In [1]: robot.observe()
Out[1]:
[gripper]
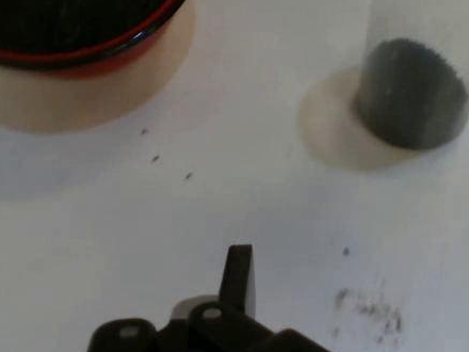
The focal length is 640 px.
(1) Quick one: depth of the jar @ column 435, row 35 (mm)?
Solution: 273 mm
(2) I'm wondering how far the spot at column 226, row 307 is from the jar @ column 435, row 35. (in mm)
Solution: 187 mm
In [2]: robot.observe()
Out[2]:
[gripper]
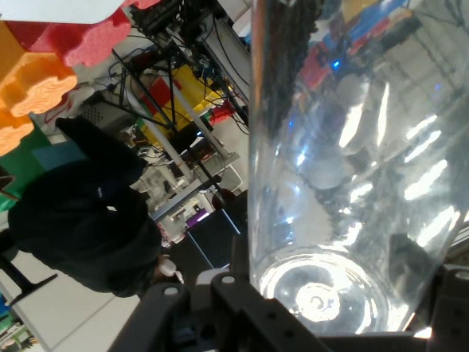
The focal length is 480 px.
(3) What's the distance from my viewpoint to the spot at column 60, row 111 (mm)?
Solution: 2148 mm
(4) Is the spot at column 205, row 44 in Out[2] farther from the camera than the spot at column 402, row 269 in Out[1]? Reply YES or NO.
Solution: YES
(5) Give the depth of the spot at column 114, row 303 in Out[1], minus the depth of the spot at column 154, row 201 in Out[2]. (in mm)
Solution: -6425 mm
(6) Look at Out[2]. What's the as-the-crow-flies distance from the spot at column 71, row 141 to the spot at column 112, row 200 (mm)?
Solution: 368 mm
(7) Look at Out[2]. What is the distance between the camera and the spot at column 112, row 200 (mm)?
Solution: 2160 mm
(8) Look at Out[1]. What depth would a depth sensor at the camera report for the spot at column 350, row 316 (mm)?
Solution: 320 mm
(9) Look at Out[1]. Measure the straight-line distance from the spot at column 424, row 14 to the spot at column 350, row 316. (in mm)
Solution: 150 mm
